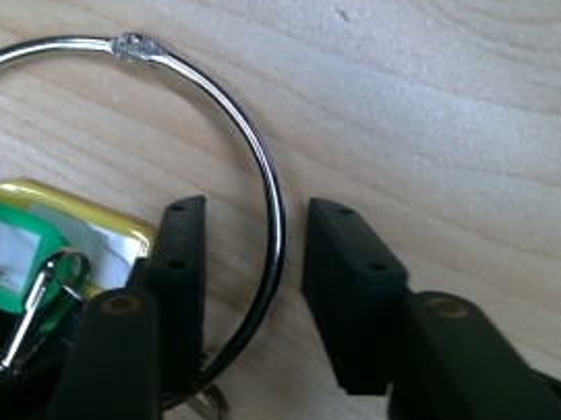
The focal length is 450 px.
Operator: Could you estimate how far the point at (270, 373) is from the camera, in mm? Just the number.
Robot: 114
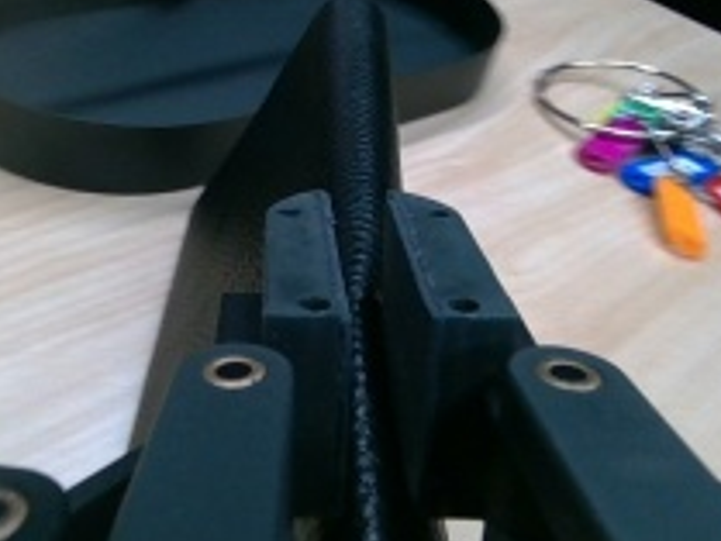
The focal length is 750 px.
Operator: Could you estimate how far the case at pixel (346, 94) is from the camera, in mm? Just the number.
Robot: 166
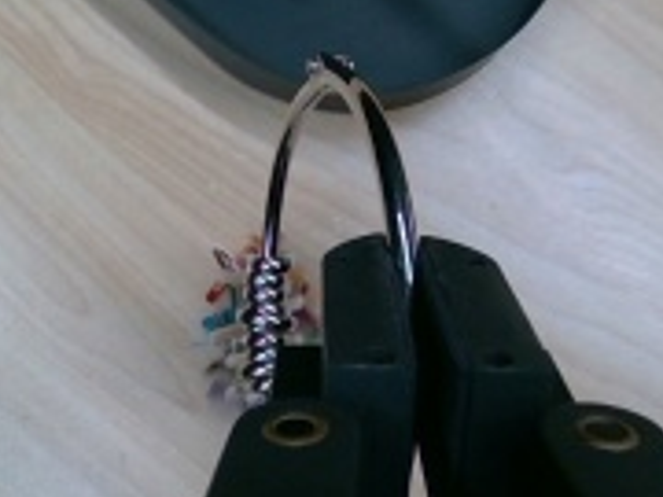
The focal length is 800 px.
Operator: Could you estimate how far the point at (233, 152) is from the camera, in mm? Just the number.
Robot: 283
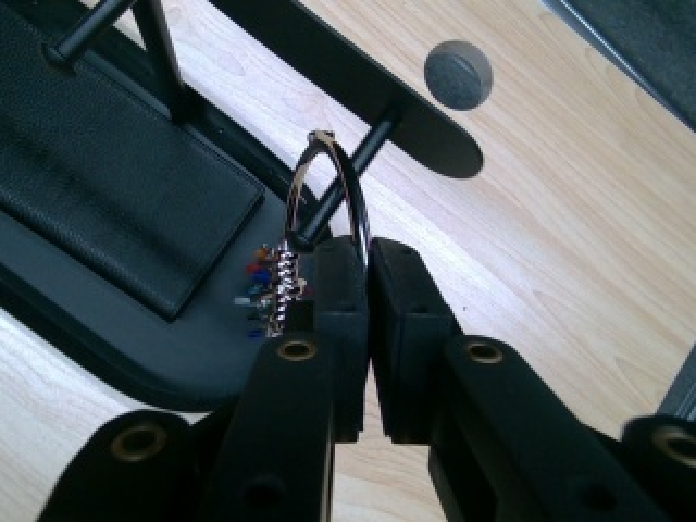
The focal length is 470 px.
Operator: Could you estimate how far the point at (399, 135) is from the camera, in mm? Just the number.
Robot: 129
